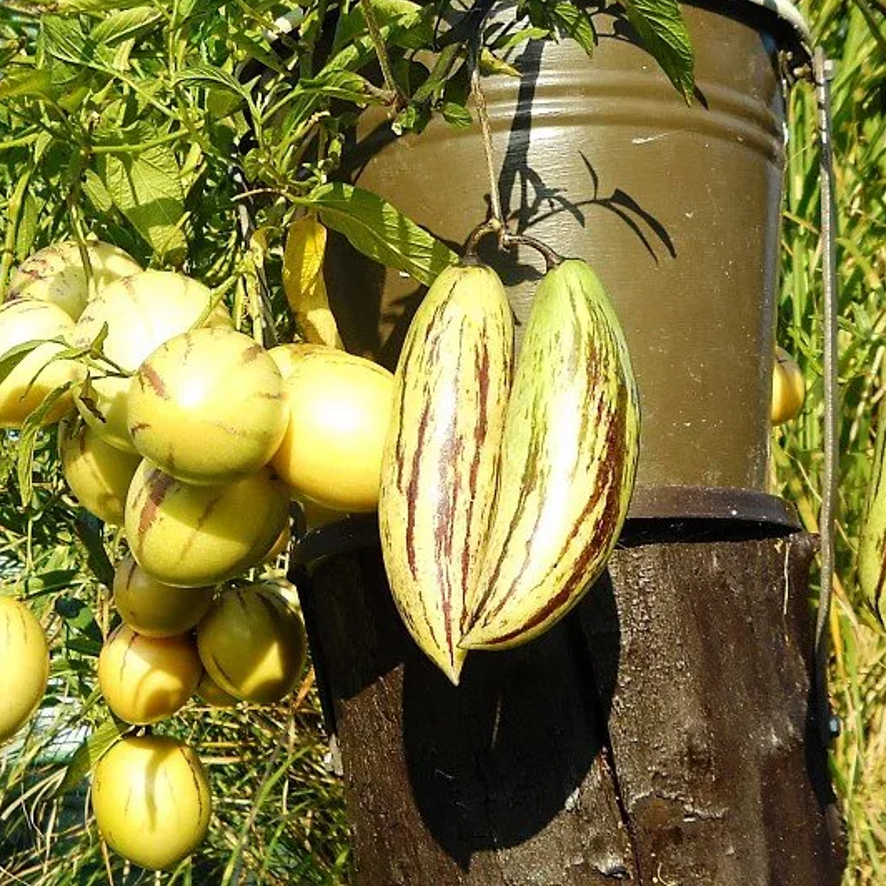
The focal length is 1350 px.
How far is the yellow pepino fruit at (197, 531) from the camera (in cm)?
62.5
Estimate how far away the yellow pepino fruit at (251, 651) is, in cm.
78.1
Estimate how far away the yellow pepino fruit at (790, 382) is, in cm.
101.5
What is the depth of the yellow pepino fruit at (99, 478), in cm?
70.2
